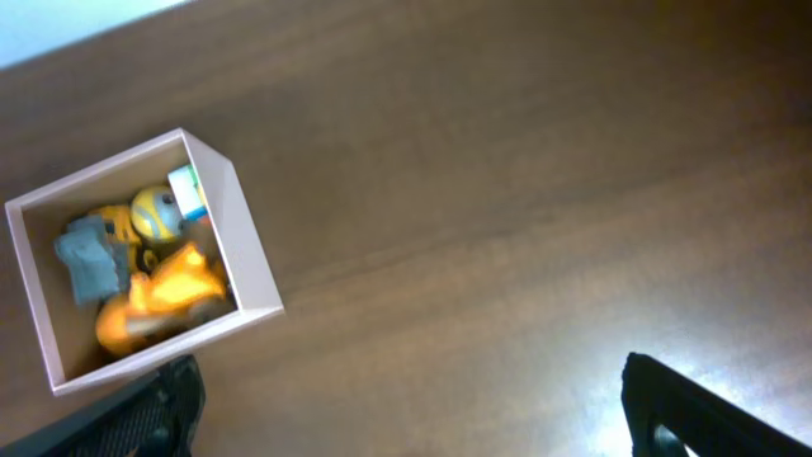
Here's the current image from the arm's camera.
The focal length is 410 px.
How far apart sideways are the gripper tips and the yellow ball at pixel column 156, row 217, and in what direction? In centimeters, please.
Looks like 26.0 centimeters left.
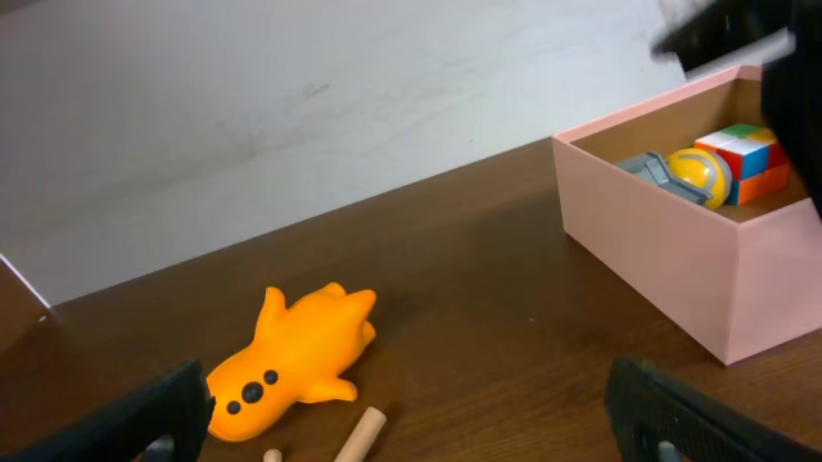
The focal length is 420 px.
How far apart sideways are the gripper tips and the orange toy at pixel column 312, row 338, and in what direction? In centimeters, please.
Looks like 7.4 centimeters left.
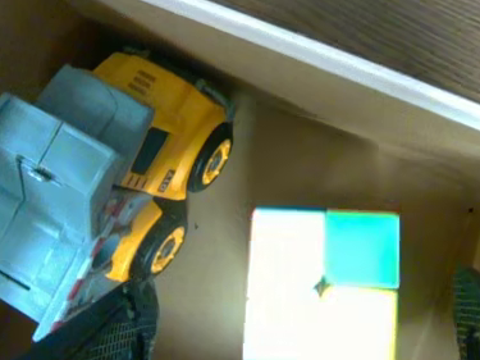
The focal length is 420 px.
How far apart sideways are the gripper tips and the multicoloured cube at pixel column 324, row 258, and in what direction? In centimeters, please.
Looks like 1.0 centimeters right.
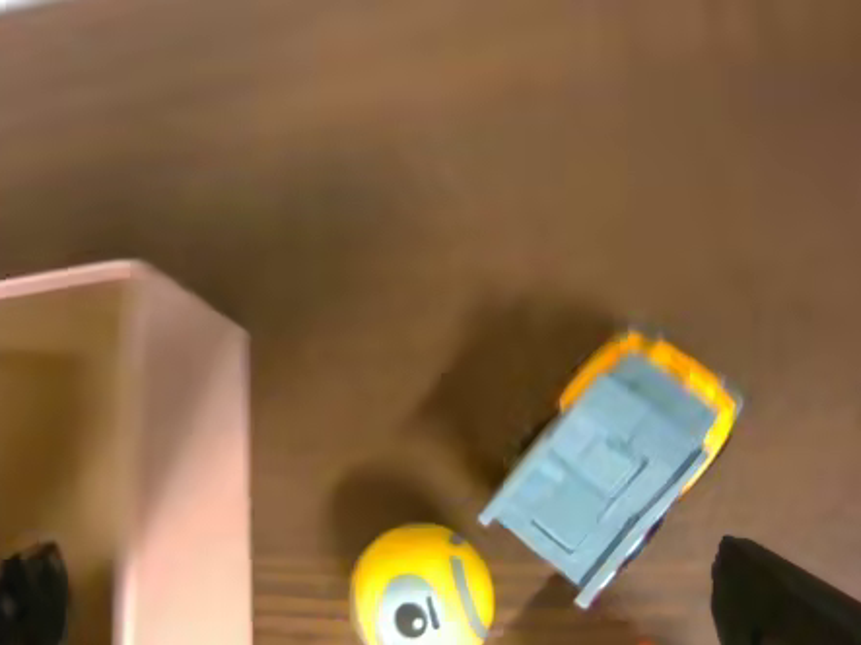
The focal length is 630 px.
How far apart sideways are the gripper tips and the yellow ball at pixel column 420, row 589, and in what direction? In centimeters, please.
Looks like 1.7 centimeters right.
